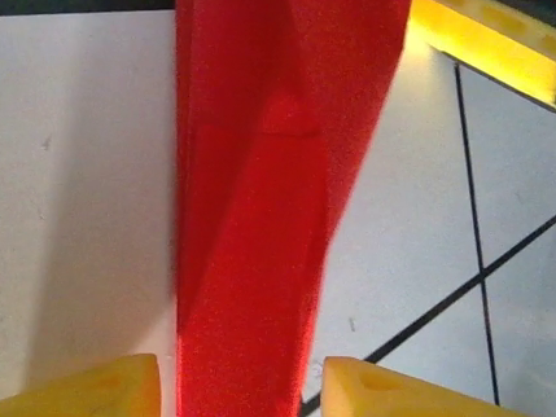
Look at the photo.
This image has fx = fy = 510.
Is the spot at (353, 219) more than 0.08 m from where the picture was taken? yes
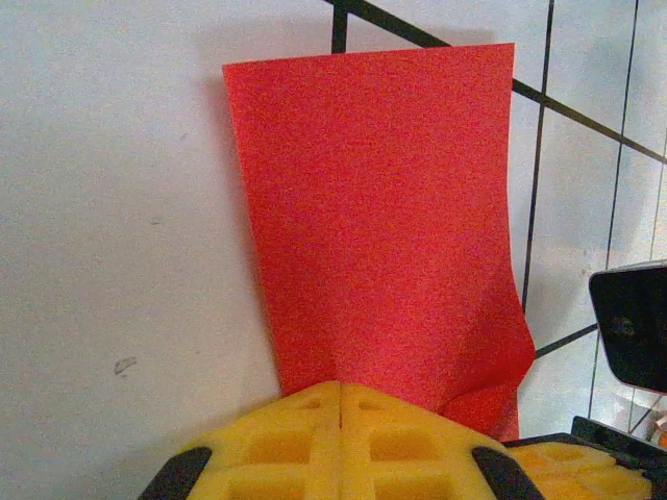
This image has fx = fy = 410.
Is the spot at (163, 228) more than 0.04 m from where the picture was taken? yes
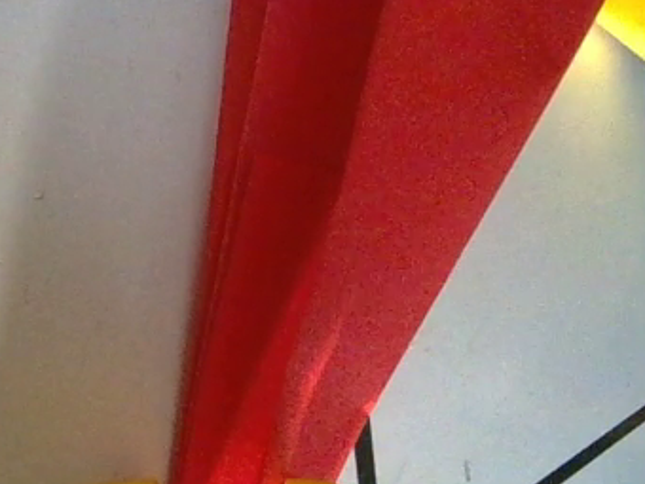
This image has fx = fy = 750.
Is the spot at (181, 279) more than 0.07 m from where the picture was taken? yes
